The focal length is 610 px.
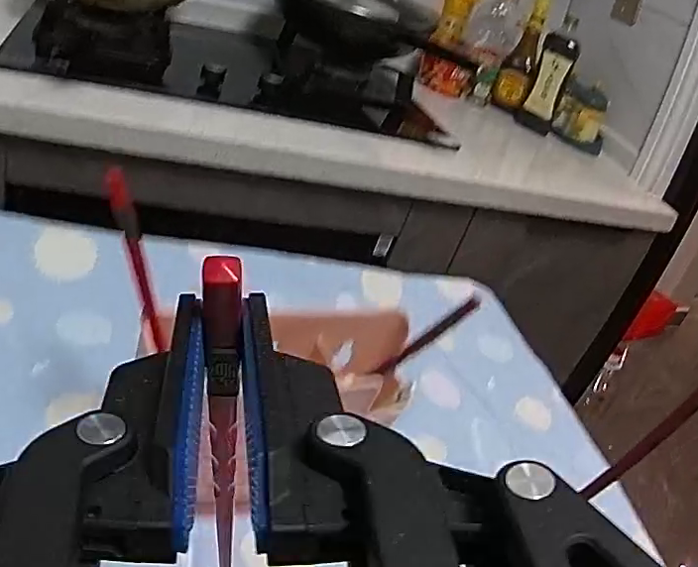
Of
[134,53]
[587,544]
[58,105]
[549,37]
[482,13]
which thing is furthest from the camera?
[482,13]

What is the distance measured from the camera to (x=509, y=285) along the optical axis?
3.693 feet

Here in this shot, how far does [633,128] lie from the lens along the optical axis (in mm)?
1263

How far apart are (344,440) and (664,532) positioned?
79.42 inches

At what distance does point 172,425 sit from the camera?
0.084 metres

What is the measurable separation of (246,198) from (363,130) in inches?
9.19

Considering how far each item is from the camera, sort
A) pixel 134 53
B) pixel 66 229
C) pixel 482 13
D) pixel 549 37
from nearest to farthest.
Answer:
pixel 66 229 < pixel 134 53 < pixel 549 37 < pixel 482 13

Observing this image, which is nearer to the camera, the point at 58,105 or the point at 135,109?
the point at 58,105

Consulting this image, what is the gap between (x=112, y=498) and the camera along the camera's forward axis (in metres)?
0.072

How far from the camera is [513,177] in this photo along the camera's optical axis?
997mm

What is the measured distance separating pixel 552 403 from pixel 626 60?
38.94 inches

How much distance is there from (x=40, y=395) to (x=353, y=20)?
2.507ft

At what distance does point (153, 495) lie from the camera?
0.074 m

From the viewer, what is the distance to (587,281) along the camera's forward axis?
120.3 centimetres

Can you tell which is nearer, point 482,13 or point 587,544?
point 587,544

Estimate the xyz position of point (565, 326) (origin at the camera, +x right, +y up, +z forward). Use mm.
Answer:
(473, -109, 1275)

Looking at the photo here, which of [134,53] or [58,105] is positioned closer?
[58,105]

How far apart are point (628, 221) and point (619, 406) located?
1.183 m

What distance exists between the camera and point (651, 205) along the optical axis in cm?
115.5

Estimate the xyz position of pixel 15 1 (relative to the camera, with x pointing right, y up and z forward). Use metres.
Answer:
(-0.636, 0.531, 0.952)

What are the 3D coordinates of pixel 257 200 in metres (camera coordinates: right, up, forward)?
(-0.128, 0.116, 0.842)

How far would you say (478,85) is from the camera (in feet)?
4.266

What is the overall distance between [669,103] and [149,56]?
1.060 m
